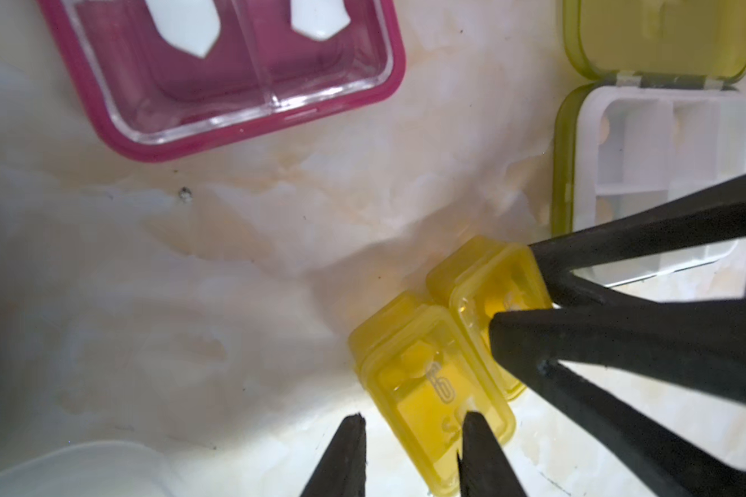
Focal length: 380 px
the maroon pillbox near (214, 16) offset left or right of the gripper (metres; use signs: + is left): 0.042
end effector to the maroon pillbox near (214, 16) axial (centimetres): 3.1
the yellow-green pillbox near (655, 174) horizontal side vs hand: right
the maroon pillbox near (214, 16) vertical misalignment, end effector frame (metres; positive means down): -0.089
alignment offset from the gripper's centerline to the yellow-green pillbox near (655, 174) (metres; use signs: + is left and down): [-0.092, -0.041]
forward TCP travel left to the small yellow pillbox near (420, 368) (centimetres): 1.1
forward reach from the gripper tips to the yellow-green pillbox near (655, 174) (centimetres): 7.1
